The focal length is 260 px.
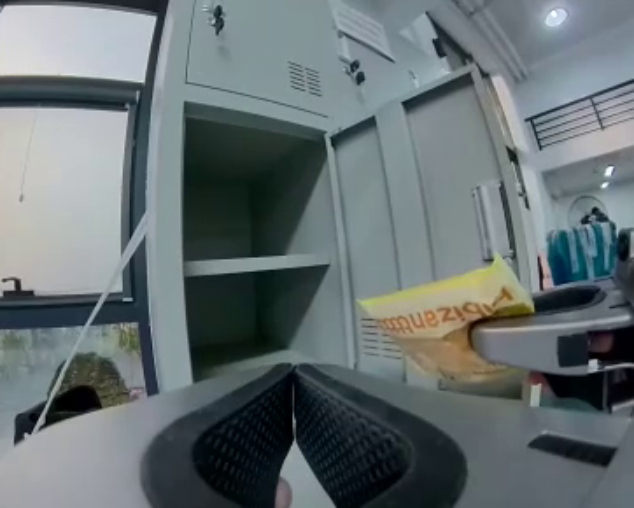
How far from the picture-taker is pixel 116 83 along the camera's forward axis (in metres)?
0.762

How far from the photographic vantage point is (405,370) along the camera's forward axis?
0.351 metres

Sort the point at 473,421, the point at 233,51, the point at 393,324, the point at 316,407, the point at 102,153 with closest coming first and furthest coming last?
1. the point at 473,421
2. the point at 316,407
3. the point at 393,324
4. the point at 233,51
5. the point at 102,153

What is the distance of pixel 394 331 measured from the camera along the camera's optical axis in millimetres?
213

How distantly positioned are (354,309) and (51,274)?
0.968m

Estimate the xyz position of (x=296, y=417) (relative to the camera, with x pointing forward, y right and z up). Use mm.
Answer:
(98, -7, -66)

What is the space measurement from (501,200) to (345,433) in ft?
1.008

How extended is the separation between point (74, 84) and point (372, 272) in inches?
48.81

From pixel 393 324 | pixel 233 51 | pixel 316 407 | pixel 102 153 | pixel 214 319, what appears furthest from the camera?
pixel 102 153

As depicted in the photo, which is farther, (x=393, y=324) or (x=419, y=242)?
(x=419, y=242)

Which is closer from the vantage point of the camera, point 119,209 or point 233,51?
point 233,51

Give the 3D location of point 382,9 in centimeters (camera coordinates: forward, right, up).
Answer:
(135.8, 48.5, 162.1)

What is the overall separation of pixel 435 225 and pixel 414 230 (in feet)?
0.094

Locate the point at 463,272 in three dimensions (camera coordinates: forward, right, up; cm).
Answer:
(31.2, 18.1, -2.4)

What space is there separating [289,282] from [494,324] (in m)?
0.470

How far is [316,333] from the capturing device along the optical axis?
513 millimetres

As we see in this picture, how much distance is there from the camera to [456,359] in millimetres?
183

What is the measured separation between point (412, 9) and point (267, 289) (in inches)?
79.00

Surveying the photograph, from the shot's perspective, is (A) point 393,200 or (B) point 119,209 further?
(B) point 119,209

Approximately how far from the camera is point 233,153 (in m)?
0.491

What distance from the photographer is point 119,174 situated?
2.599 ft

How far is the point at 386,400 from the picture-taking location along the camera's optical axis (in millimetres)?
75

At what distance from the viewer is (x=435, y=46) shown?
2.104 meters
